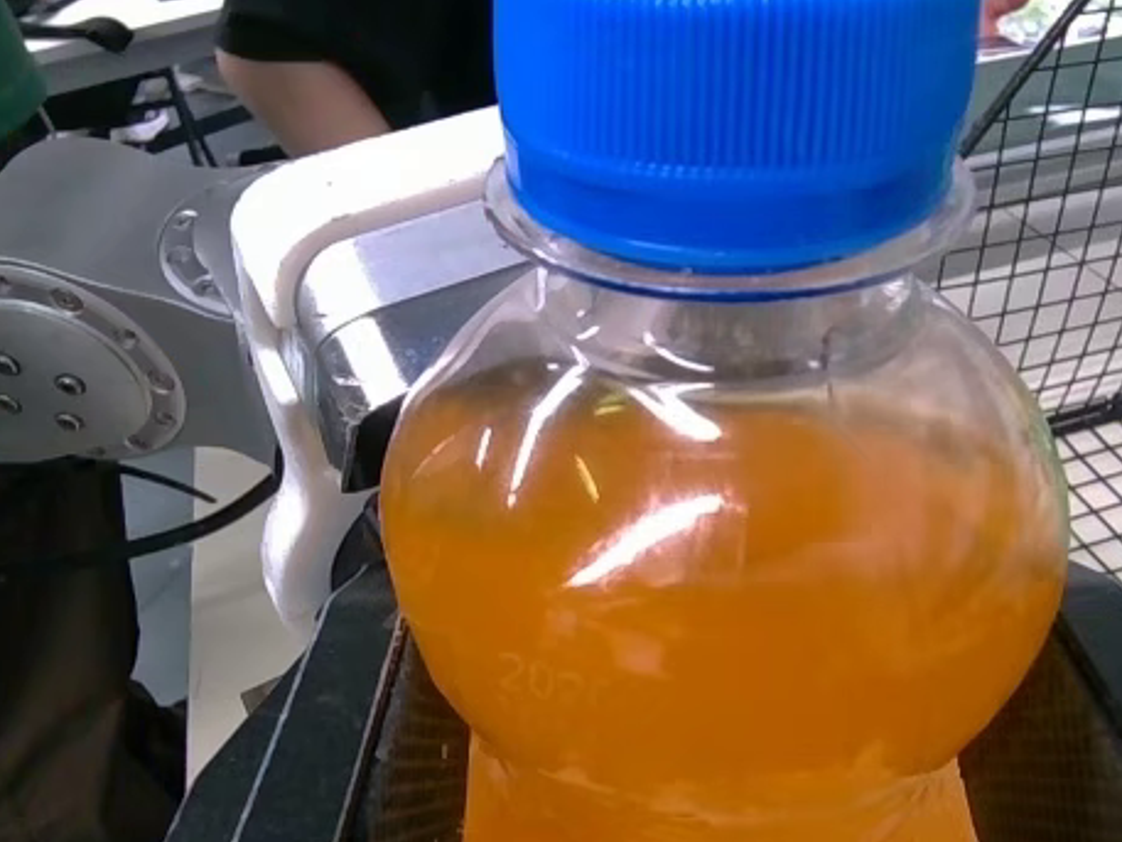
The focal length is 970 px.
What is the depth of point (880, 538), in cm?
6.2
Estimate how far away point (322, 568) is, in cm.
14.7
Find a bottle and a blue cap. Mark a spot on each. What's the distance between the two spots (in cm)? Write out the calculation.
Bottle: pixel (725, 497), depth ≈ 6.2 cm
Blue cap: pixel (737, 153), depth ≈ 5.3 cm
Gap in the image plane ≈ 1.9 cm
Depth gap = 6.2 − 5.3 = 0.9 cm
Total distance = √(gap in the image plane² + depth gap²) = √(1.9² + 0.9²) = 2.1 cm
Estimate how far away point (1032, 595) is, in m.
0.067
